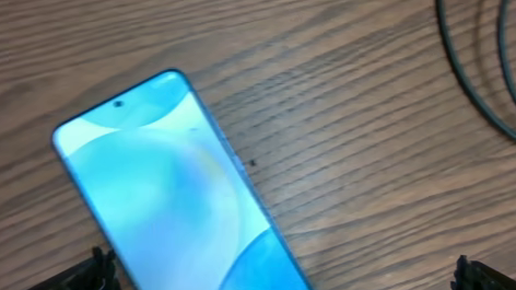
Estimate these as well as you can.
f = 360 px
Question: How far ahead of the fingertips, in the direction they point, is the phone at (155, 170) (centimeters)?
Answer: 8.8

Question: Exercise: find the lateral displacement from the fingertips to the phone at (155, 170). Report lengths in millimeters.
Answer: left by 68

